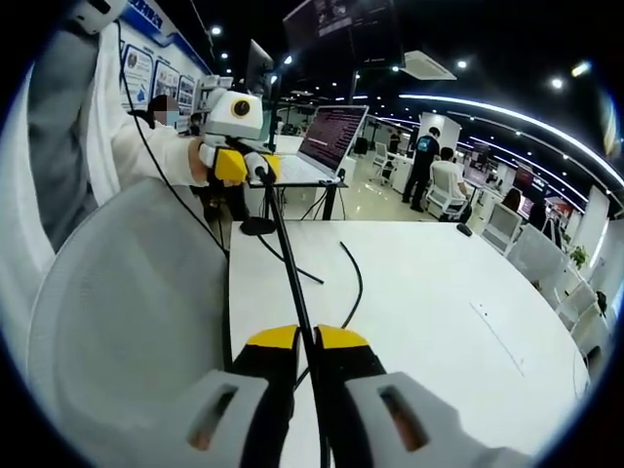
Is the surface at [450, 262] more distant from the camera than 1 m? No.
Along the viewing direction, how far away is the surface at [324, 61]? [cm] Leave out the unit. 51.5
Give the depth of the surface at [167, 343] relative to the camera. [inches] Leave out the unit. 6.9
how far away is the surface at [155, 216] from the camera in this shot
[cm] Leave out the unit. 23.7
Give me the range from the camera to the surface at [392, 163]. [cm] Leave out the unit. 398.6
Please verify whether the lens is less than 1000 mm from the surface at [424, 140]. No.
